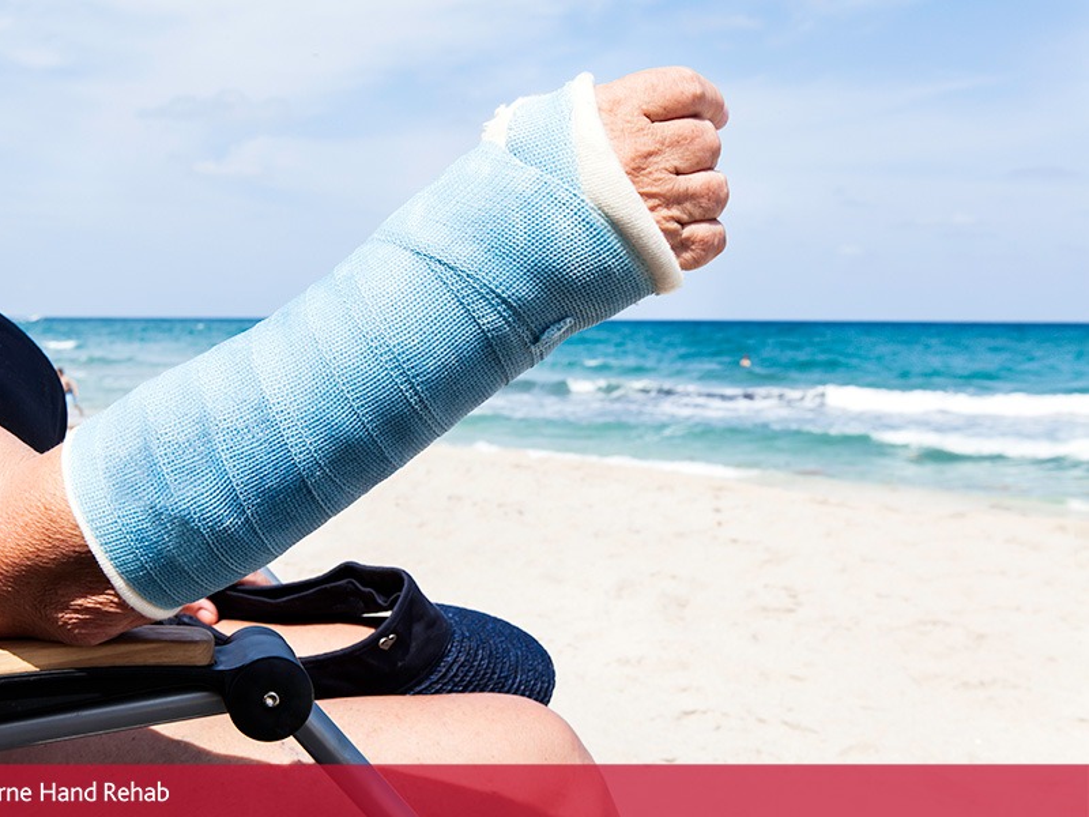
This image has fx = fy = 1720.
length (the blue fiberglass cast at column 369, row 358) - 250 mm.
